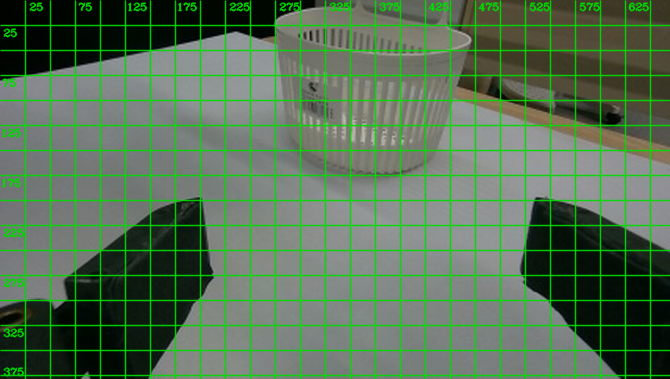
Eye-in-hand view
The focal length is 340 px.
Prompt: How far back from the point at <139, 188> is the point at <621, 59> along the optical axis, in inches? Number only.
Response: 32.5

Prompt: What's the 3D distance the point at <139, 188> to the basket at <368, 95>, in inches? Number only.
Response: 7.4

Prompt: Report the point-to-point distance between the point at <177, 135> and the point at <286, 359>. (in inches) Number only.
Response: 9.9

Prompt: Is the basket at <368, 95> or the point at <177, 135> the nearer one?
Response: basket at <368, 95>

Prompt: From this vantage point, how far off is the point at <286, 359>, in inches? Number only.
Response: 6.5

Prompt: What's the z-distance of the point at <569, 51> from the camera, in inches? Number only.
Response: 46.0

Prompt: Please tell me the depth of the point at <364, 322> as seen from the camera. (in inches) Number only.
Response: 7.2

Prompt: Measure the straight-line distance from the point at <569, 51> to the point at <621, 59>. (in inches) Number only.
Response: 5.8

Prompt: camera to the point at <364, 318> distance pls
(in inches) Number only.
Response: 7.3

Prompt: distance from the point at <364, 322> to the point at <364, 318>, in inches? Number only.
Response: 0.1

